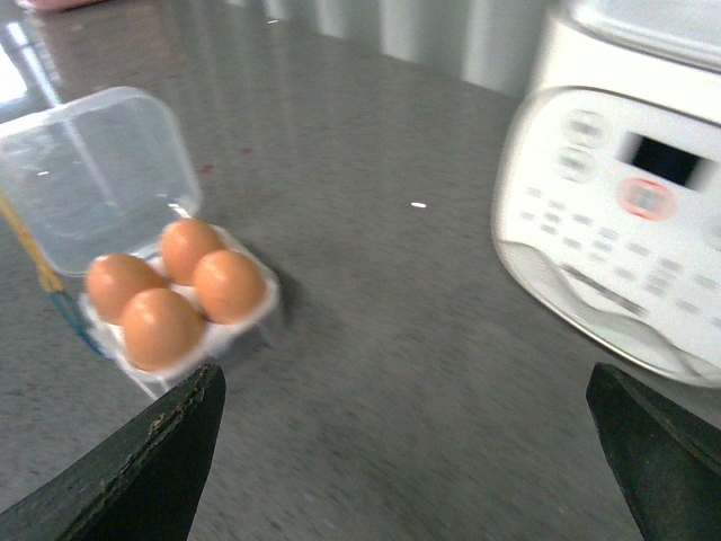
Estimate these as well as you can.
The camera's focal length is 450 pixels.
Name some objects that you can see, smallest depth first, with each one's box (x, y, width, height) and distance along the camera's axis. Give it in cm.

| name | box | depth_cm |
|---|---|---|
| brown egg | [122, 289, 83, 83] | 23.9 |
| brown egg | [193, 250, 73, 73] | 25.9 |
| brown egg | [84, 254, 83, 71] | 26.1 |
| clear plastic egg carton | [79, 227, 203, 173] | 26.6 |
| brown egg | [160, 219, 64, 66] | 28.3 |

